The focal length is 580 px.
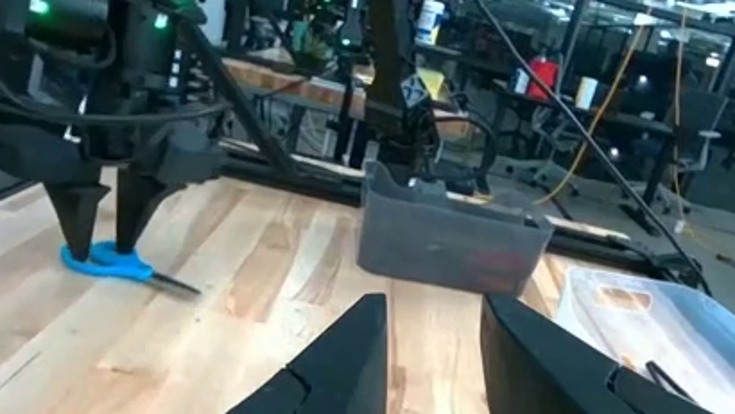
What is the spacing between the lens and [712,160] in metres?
4.150

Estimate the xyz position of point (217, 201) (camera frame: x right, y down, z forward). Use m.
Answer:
(-0.171, -0.006, 0.682)

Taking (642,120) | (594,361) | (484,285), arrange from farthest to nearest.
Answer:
1. (642,120)
2. (484,285)
3. (594,361)

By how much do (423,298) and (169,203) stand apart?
11.67 inches

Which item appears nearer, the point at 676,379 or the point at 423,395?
the point at 423,395

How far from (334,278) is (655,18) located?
156.22 inches

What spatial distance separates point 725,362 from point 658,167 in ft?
12.401

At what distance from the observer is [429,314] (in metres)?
0.533

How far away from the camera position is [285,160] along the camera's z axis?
0.777 metres

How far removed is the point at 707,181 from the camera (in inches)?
165.54

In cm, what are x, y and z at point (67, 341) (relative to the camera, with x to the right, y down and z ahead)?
(-19.4, 8.7, 38.1)

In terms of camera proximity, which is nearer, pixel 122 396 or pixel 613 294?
pixel 122 396

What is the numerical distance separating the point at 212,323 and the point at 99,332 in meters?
0.077

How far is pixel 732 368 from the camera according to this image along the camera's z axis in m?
0.545

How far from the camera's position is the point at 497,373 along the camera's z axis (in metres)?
0.098

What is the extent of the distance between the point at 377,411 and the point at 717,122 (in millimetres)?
4676

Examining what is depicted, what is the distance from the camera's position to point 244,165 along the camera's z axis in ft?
2.576

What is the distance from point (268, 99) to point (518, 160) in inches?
113.02

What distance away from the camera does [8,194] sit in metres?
0.572

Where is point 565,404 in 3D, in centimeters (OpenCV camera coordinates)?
(2.5, 2.5, 7.1)

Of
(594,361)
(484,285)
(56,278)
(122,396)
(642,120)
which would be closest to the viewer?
(594,361)

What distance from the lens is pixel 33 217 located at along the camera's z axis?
537mm
